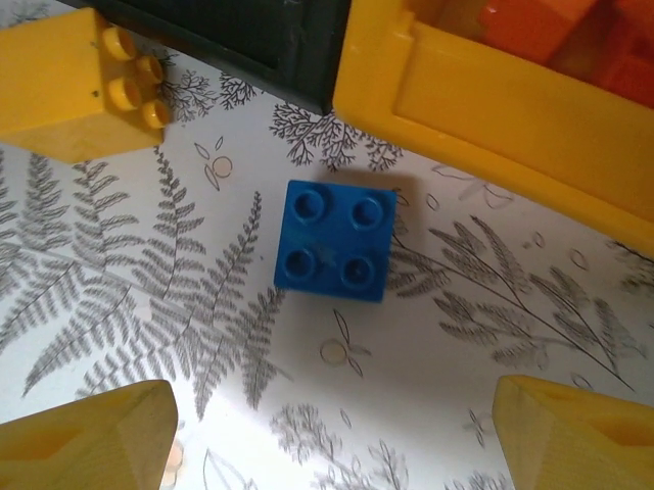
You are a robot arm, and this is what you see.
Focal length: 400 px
Prompt: In the camera's view, which direction should the gripper travel to get farther from the yellow brick at 72,109, left or right?
Response: Right.

Prompt: Which side border of the image, right or left, has more space between it and the orange-yellow bin at 536,132?
Response: Left.

Prompt: After trading the spots of the blue brick at 337,227 and the yellow brick at 72,109, which way would the blue brick at 337,227 have moved in the picture, left or right?
Response: Left.

